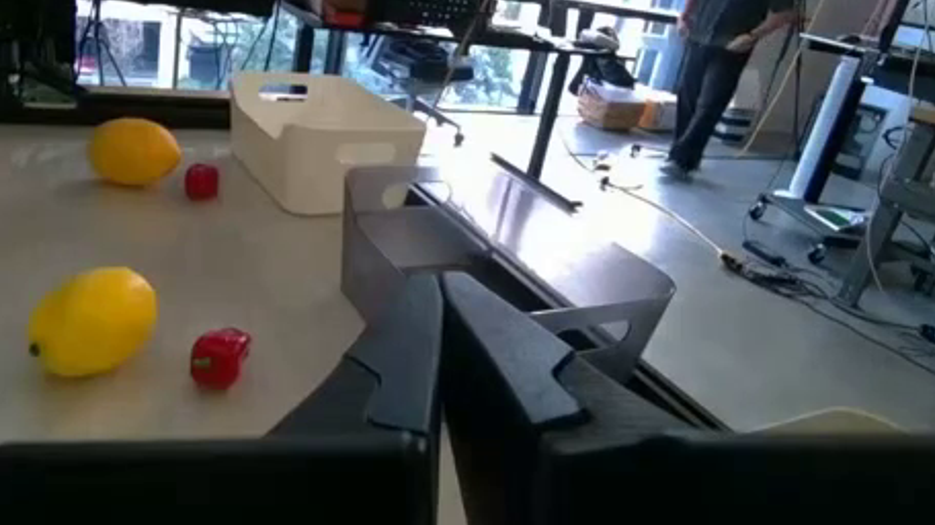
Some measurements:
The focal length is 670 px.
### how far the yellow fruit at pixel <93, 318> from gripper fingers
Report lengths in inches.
10.6 inches

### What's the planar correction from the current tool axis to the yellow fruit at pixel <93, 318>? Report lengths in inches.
6.0 inches left, 4.7 inches down

